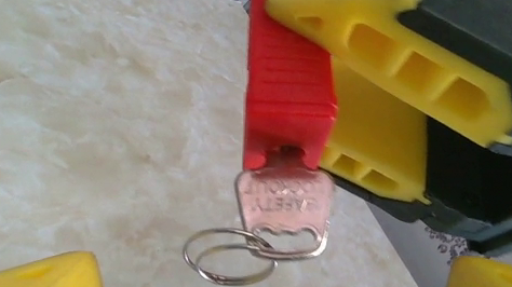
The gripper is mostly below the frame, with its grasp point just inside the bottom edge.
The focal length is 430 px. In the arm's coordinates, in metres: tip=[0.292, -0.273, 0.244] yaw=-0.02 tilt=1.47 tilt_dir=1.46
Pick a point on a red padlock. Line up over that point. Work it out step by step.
Red padlock: pixel (288, 90)
Where the gripper would land: below the picture
Error right in the picture ≈ -0.020 m
Error up in the picture ≈ 0.025 m
Picture right, in the arm's axes = (cos(yaw), sin(yaw)) = (cos(-0.02), sin(-0.02)) = (1.000, -0.020)
Picture up, in the arm's axes = (-sin(yaw), cos(yaw)) = (0.020, 1.000)
Move = error right × picture right + error up × picture up = -0.020 × (1.000, -0.020) + 0.025 × (0.020, 1.000) = (-0.019, 0.025) m
Goal = tip + move = (0.292, -0.273) + (-0.019, 0.025) = (0.273, -0.248) m
Length of the move = √((-0.019)² + 0.025²) = 0.031 m
Already lined up (within 0.02 m)? 0.031 ≥ 0.02, so no
